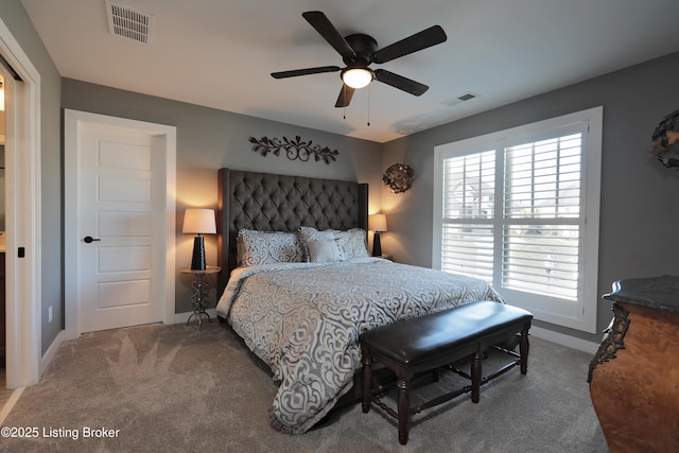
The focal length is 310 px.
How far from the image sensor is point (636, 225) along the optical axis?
262 centimetres

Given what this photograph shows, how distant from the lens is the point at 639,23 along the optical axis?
2.07 metres

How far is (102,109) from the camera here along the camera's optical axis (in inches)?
123

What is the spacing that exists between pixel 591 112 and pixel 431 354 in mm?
2785

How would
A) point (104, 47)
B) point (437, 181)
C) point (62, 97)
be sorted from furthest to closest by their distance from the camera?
point (437, 181) → point (62, 97) → point (104, 47)

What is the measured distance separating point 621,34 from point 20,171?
4.31 metres

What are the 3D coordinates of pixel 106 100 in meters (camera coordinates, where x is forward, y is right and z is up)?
(3.14, -2.38, 1.29)

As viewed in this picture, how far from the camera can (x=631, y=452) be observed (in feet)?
3.74

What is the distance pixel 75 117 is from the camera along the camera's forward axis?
2982 millimetres

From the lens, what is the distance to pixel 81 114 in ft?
9.82

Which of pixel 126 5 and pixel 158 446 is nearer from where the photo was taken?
pixel 158 446

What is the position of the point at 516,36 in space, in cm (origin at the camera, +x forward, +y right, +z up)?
(223, 128, 138)

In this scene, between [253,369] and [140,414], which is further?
[253,369]

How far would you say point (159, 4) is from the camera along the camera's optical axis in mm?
1953

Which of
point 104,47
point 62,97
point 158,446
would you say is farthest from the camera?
point 62,97

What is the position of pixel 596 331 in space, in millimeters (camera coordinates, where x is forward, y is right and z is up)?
(2838, 2376, -970)

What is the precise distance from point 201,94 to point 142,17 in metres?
1.26

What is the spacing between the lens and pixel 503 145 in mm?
3523

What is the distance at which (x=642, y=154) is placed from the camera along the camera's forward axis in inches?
102

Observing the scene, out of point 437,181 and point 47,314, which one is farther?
point 437,181

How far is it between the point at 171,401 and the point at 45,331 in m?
1.38

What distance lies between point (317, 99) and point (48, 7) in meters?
2.15

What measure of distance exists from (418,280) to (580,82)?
2.48 meters
